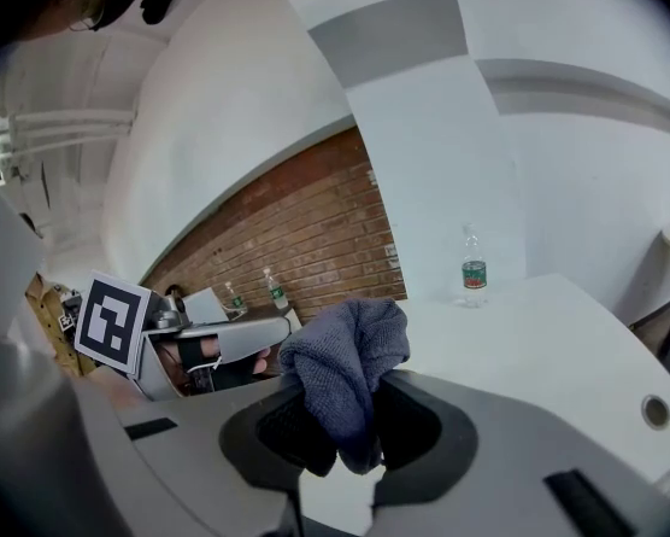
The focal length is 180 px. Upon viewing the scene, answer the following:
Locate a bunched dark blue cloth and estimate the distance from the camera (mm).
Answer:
(347, 360), 83 mm

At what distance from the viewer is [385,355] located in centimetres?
9.2

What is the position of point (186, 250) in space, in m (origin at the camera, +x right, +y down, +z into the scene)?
(-1.198, -0.156, 1.253)

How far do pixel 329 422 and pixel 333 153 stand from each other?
0.820m

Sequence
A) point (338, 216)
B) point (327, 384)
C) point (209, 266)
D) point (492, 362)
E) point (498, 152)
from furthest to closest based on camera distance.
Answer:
point (209, 266), point (338, 216), point (498, 152), point (492, 362), point (327, 384)

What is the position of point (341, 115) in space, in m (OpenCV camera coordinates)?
(0.014, -0.511, 0.508)

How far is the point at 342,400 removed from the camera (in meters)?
0.075

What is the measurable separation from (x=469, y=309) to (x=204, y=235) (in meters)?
1.487

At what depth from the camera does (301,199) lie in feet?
2.615

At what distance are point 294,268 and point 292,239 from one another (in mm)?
150

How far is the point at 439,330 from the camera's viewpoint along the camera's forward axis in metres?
0.389

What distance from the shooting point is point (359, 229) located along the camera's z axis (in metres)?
0.753

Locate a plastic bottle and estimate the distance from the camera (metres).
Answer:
(474, 273), 0.371 metres

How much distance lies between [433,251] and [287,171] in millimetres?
701

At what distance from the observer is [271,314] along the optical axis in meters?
0.932

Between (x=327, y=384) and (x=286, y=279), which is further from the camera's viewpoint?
(x=286, y=279)

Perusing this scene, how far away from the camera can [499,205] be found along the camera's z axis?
1.255 ft

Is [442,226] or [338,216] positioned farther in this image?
[338,216]

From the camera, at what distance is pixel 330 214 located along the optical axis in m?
0.775
